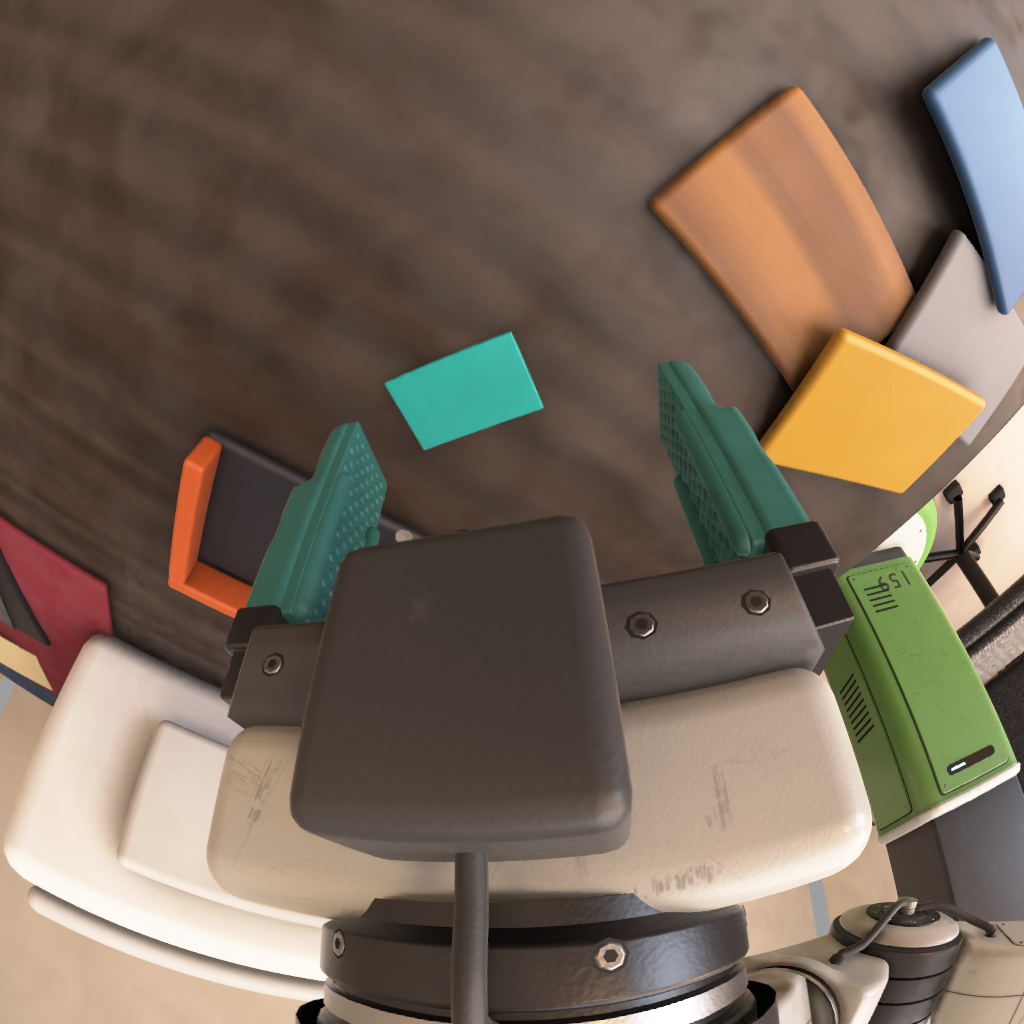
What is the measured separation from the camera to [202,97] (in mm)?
126

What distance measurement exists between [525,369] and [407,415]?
62 millimetres

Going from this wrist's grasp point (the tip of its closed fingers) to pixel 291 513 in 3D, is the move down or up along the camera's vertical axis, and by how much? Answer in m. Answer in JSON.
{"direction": "down", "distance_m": 0.028}

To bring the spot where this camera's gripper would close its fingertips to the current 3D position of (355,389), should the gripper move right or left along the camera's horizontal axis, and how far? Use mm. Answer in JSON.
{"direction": "left", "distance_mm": 76}

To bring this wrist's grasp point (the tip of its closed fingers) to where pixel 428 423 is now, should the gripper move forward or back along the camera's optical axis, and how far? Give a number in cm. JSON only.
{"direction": "forward", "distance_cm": 8.1}

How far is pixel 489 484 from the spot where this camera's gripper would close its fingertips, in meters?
0.110

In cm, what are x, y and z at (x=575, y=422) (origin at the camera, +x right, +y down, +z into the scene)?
(3.1, -4.4, 23.9)

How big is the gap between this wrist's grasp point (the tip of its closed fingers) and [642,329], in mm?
94

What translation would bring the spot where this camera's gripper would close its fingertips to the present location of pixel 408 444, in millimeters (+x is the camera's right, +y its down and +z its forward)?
(-53, -7, 91)

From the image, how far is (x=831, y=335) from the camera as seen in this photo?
7.53 inches

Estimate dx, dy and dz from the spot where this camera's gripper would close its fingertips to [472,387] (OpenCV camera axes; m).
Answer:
(-0.018, -0.030, 0.068)

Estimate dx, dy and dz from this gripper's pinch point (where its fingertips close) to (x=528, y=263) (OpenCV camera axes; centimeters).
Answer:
(0.7, -7.6, 3.2)

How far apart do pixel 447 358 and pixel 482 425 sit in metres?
0.039

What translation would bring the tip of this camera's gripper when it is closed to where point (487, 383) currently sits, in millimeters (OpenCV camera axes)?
(-11, -32, 67)

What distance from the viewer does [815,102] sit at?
128 millimetres

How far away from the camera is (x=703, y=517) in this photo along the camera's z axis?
0.392 ft

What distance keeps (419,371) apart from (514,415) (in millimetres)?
50

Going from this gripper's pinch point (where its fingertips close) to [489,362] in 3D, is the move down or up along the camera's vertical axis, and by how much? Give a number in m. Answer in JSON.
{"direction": "up", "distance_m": 0.040}

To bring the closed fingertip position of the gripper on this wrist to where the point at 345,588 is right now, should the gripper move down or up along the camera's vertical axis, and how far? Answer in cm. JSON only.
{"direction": "down", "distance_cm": 3.6}

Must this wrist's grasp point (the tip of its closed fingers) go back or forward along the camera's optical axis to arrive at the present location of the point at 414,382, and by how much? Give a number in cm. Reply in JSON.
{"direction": "forward", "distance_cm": 6.6}
